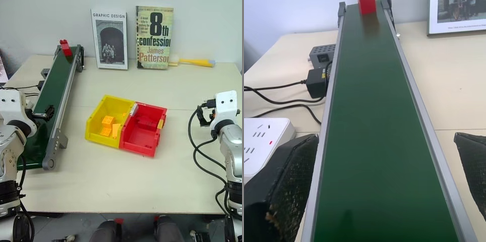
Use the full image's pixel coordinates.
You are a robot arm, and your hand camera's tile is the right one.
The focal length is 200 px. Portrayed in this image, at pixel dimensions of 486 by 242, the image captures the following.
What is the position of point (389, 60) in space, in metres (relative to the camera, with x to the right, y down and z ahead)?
(0.032, -0.081, 0.264)

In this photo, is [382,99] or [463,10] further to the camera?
[463,10]

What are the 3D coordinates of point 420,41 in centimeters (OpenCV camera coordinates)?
(13.6, -19.5, 48.7)

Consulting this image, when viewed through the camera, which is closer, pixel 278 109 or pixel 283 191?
pixel 283 191

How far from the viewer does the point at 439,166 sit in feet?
0.458

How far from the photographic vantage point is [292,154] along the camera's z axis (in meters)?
0.074

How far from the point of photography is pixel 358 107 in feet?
0.653

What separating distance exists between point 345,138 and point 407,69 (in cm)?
12.6

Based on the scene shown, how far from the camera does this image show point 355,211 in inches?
4.88

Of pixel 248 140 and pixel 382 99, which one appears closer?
pixel 382 99

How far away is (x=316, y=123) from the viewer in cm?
31.4

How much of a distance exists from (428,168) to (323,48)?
1.253 feet

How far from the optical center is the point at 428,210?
11.8cm

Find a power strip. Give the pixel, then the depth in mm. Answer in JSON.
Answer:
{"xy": [245, 146], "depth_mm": 260}

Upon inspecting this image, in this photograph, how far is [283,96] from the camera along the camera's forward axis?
38.2 cm

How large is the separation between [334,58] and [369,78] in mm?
81

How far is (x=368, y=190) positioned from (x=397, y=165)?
2.8 cm

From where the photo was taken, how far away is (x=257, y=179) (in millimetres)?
65
